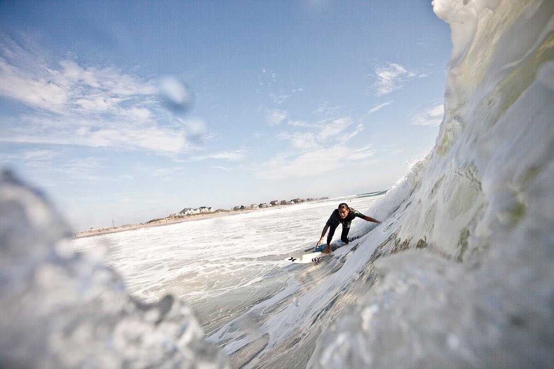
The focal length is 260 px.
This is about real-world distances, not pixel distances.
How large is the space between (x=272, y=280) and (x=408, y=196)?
3.63 m

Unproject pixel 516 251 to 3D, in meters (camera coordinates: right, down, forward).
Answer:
(0.67, 0.19, 0.73)

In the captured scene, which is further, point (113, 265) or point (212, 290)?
point (113, 265)

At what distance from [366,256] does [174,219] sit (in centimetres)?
5201

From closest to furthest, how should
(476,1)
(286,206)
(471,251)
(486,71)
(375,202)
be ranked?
(471,251), (486,71), (476,1), (375,202), (286,206)

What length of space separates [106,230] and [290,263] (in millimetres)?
44467

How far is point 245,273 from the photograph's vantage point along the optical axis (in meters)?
5.49

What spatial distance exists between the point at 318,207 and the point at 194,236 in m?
17.5

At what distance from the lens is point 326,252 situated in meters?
5.79

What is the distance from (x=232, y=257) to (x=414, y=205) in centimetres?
558

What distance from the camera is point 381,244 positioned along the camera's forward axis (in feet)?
10.2

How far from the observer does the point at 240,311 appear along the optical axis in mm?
3521

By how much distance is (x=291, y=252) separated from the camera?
6.77 metres

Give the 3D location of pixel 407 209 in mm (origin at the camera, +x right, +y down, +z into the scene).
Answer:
(1849, 355, 3680)

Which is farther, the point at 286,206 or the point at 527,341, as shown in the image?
the point at 286,206

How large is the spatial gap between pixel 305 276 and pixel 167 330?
3784 millimetres

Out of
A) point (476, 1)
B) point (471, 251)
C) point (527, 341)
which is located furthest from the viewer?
point (476, 1)

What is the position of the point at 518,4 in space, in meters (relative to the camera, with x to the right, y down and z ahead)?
(1.26, -0.94, 1.36)

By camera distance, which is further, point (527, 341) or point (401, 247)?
point (401, 247)

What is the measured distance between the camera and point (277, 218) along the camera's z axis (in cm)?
1984

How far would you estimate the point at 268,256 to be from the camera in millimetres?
6762

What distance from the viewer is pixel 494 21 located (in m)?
1.70

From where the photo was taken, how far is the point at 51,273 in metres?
0.70
